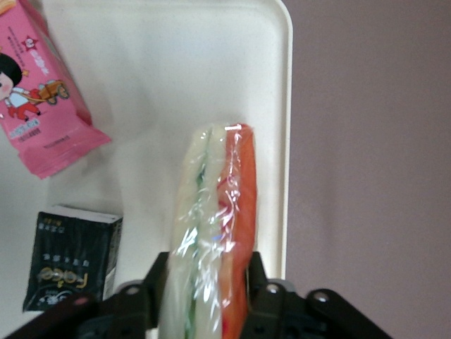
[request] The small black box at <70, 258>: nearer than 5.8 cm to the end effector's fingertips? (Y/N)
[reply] N.
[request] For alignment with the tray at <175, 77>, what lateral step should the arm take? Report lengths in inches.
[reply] 1.2 in to the left.
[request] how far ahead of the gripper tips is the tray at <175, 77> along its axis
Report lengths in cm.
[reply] 7.1 cm.
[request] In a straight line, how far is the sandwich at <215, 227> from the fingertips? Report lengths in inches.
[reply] 1.0 in.
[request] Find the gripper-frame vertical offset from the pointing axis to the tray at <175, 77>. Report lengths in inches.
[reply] 4.6 in up.
